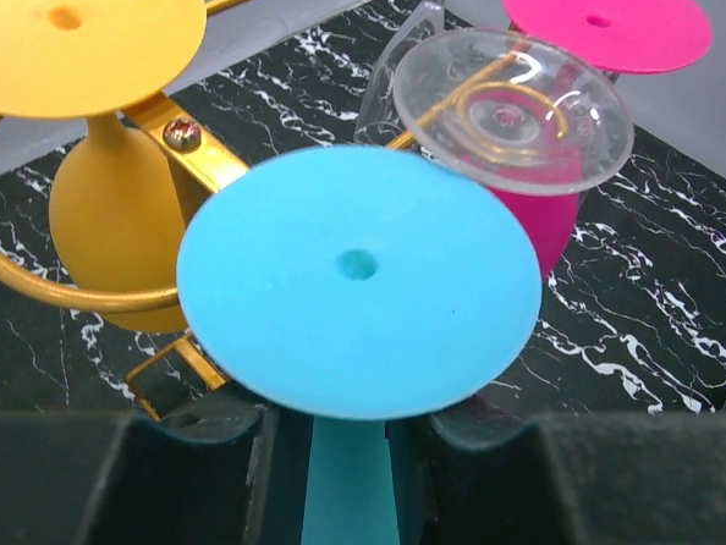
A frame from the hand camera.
camera distance the gold rack bar at (204, 149) minus the spot at pixel (414, 496): 2.0 in
